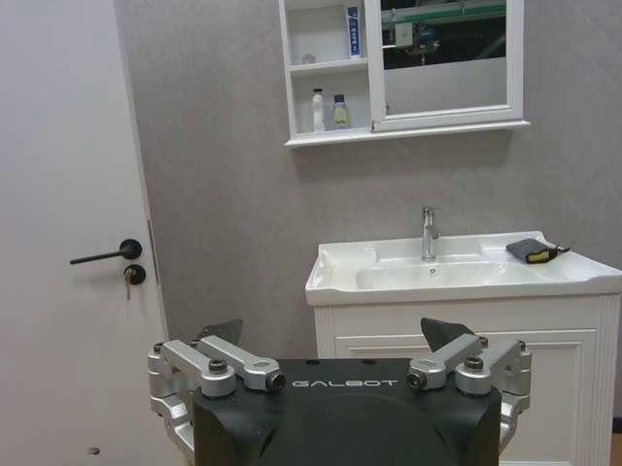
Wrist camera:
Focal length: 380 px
Does the gap between the lens and pixel (249, 272) exceed 60 cm? Return a boolean.
Answer: true
How far back from the lens is the dark cap at (339, 99), in centimetres?
Answer: 130
Estimate how far from the lens the white bottle at (319, 111) is. In centimetres, please.
Answer: 130
What's the range from the camera to pixel (248, 74), in centimetres?
Answer: 138
farther from camera: pixel (564, 233) or pixel (39, 284)?
Answer: pixel (564, 233)
Could you estimate how far pixel (65, 253) is from the camera, in centimetres?
Answer: 94
